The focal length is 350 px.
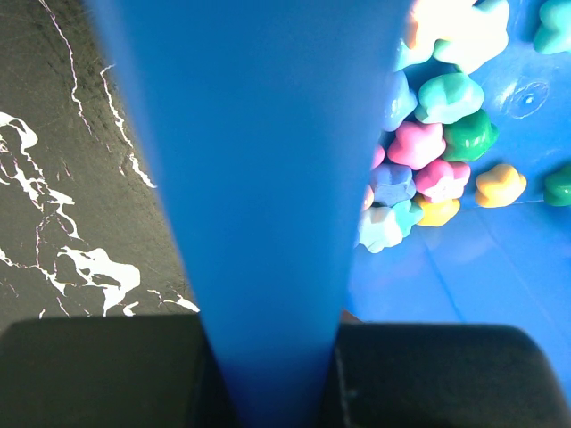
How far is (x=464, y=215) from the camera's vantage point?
18.0cm

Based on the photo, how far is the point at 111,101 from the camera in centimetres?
13.5

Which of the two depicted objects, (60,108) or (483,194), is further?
(483,194)

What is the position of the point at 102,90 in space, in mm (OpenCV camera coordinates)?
(-71, -49, 132)

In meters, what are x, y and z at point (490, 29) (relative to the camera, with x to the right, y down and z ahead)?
(0.069, -0.063, 0.116)

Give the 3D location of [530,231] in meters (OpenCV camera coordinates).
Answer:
(0.122, 0.007, 0.172)

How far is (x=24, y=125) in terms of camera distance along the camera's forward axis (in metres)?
0.132

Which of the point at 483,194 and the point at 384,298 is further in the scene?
the point at 483,194

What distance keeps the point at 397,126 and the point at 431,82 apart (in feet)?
0.065

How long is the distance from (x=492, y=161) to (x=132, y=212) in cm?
17.4

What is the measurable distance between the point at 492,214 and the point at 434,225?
0.034 metres

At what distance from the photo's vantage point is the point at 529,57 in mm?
139

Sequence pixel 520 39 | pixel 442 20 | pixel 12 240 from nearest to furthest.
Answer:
pixel 442 20
pixel 520 39
pixel 12 240

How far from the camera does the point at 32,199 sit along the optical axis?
5.82 inches

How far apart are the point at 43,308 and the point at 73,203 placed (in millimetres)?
67

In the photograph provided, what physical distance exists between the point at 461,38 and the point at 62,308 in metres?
0.217

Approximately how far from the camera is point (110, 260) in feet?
0.565

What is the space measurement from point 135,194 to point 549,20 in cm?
17.7

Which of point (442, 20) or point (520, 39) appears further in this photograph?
point (520, 39)

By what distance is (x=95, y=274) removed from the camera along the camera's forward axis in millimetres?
174

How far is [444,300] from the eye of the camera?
0.502ft

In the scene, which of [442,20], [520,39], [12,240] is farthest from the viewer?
[12,240]

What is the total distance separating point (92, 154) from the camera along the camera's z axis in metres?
0.144
